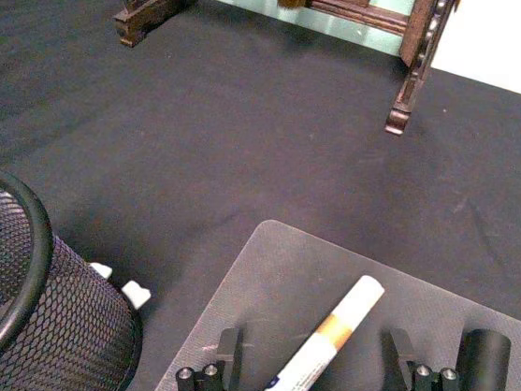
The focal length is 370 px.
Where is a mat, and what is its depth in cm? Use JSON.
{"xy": [282, 270], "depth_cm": 21.2}
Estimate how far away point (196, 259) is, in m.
0.217
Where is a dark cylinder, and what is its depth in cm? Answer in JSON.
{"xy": [485, 358], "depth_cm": 17.2}
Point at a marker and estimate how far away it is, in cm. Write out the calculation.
Location: (322, 349)
Endpoints: (298, 349), (323, 370)
Apparent span = sqrt((323 - 298)**2 + (370 - 349)**2) = 33 px
Physical span ~ 1.6 cm
Depth = focal length * physical span / apparent span = 370 * 1.6 / 33 = 17.9 cm
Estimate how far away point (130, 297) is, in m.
0.200
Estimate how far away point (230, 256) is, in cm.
21.8
